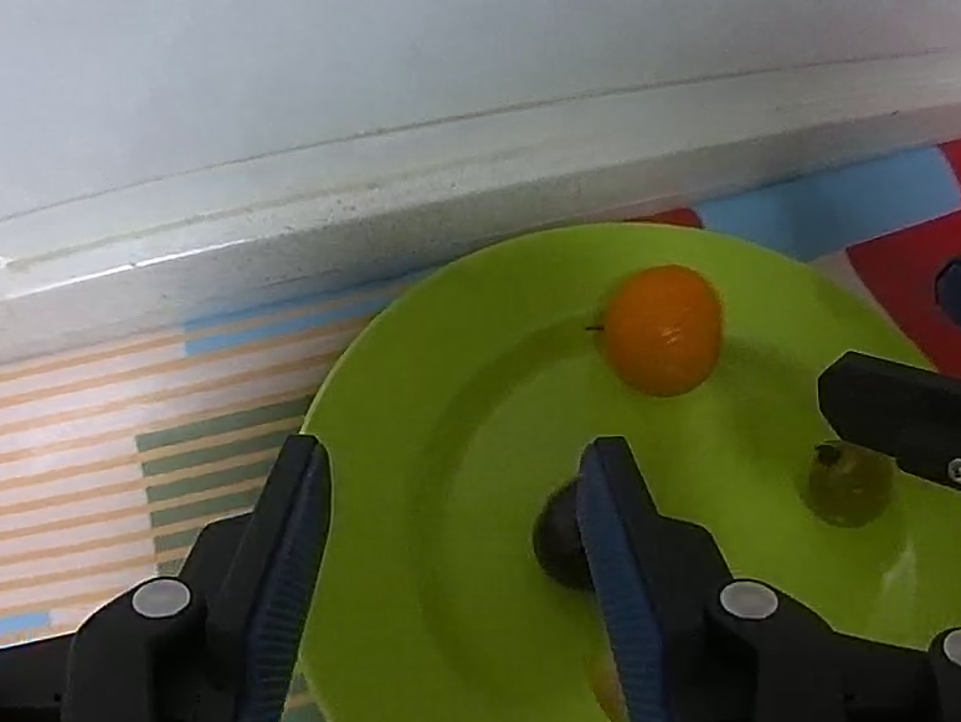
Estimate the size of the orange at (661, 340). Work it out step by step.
True span ≈ 4.0 cm
Edge pixels: (661, 266), (661, 397)
Span in pixels = 397 − 266 = 131 px
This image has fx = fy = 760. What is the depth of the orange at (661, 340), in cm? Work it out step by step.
Distance = focal length × true span ÷ span in pixels = 760 × 4.0 ÷ 131 = 23.2 cm
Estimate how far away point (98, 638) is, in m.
0.069
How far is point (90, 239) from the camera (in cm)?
22.1
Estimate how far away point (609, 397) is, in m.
0.235
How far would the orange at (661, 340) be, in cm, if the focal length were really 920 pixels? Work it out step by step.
Distance = focal length × true span ÷ span in pixels = 920 × 4.0 ÷ 131 = 28.1 cm
